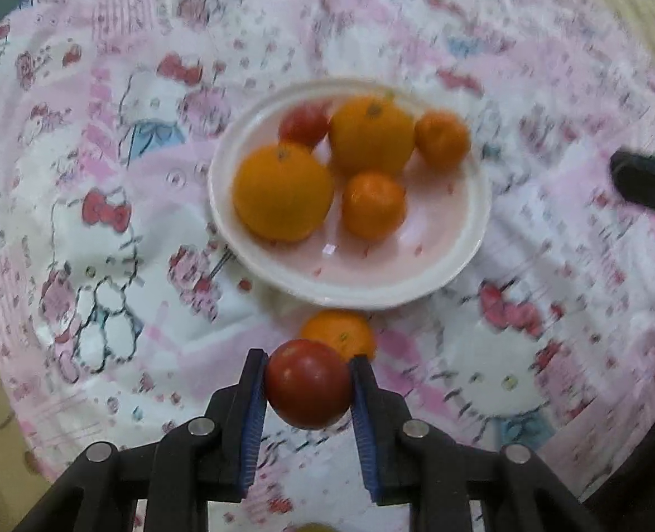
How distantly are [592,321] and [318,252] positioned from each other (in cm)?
22.0

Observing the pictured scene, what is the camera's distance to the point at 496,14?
0.306 m

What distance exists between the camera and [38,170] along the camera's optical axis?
21.2 centimetres

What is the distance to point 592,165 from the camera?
0.269m

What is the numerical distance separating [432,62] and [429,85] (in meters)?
0.039

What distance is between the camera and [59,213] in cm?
20.0

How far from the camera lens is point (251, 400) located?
0.288 ft

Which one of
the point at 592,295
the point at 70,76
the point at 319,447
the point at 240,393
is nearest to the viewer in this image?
the point at 240,393

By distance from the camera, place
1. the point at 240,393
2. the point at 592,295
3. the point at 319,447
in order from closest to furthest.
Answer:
the point at 240,393 < the point at 319,447 < the point at 592,295

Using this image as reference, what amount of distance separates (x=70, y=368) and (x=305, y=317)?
0.548ft

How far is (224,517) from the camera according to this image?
0.162 meters

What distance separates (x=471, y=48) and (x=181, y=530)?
42.2 cm

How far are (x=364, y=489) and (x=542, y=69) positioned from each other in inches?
17.29

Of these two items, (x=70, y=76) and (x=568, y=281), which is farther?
(x=70, y=76)

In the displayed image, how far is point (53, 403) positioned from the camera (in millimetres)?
180

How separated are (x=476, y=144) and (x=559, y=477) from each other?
271 millimetres

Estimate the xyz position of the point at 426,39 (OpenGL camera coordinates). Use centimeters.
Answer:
(10.8, 24.0, -29.7)

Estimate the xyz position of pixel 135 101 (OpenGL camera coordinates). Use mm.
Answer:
(-171, 152, -250)

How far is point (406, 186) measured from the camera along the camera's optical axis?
25.3cm

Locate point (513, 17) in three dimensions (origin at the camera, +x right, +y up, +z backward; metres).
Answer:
(0.237, 0.310, -0.296)

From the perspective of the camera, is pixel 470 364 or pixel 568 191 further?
pixel 568 191

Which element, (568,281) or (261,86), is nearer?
(568,281)

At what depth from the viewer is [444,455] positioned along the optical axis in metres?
0.067
